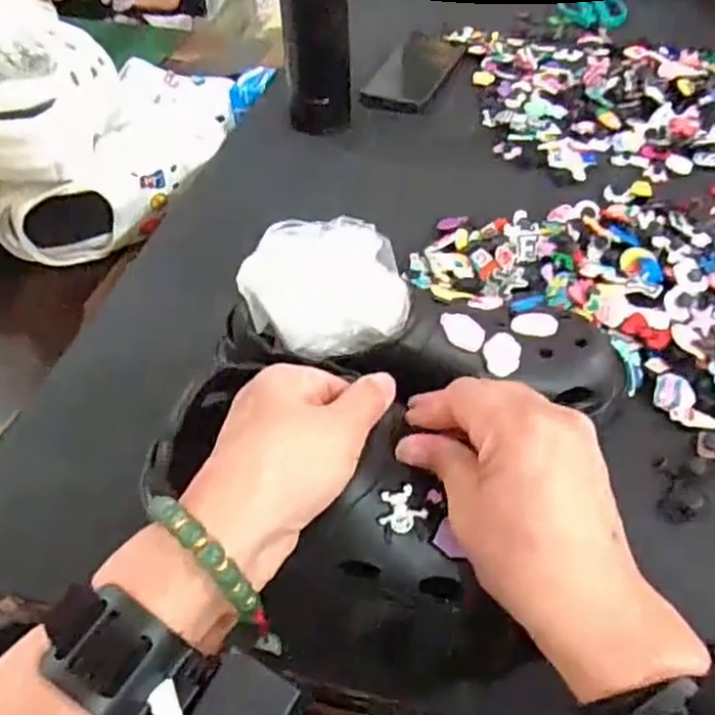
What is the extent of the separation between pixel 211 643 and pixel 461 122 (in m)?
0.60

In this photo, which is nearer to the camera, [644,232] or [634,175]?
[644,232]

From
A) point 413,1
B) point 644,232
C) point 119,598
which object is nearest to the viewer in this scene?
point 119,598

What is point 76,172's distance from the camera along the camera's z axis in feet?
2.22

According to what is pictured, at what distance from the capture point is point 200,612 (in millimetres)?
266

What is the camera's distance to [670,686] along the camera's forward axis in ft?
0.78

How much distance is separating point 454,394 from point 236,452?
0.10 metres

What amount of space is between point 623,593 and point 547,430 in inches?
2.58

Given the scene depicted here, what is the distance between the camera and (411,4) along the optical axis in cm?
88.3

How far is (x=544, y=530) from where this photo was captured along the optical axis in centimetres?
26.2

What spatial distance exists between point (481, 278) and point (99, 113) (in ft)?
1.52

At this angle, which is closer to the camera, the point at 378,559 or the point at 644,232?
the point at 378,559

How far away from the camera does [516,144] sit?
2.242 ft

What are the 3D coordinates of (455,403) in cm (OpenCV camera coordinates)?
(4.3, 2.0, 30.7)

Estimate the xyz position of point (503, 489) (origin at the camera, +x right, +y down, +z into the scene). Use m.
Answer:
(0.057, 0.052, 0.273)

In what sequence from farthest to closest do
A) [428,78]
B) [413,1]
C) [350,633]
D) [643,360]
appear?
[413,1], [428,78], [643,360], [350,633]

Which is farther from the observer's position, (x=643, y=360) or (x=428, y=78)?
(x=428, y=78)

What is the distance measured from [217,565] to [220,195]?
1.516 feet

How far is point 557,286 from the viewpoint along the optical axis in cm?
51.9

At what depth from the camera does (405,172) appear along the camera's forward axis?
687 mm

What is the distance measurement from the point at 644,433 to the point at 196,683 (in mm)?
309

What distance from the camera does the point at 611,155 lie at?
66.9cm

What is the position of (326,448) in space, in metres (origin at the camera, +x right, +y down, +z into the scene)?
(-0.013, 0.039, 0.298)
